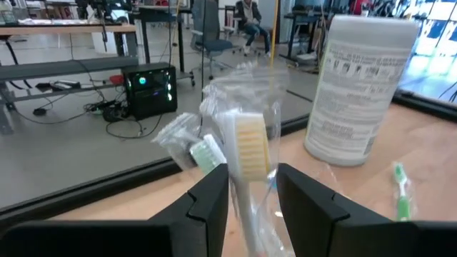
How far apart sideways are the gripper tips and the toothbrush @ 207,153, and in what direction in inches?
0.9 in left
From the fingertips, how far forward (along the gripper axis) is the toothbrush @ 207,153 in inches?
approximately 1.0 in
